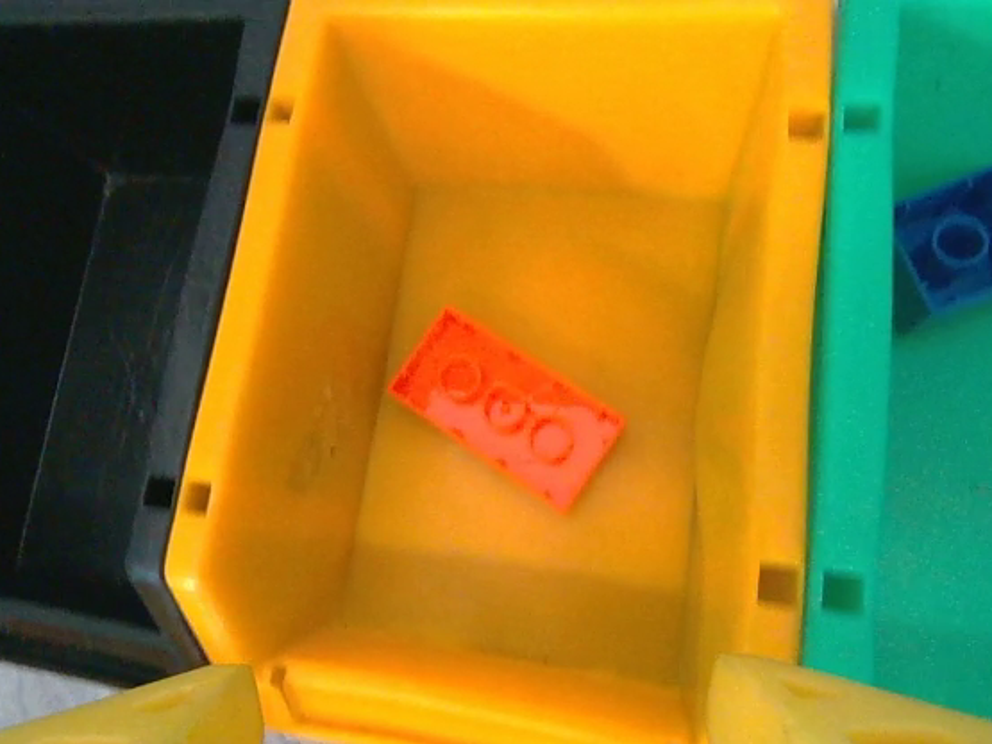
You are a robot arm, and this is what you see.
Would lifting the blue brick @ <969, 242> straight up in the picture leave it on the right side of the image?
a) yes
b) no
a) yes
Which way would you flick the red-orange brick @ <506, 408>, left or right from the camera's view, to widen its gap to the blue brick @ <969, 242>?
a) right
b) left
b) left
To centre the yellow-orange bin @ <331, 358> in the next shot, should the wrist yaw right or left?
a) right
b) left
b) left
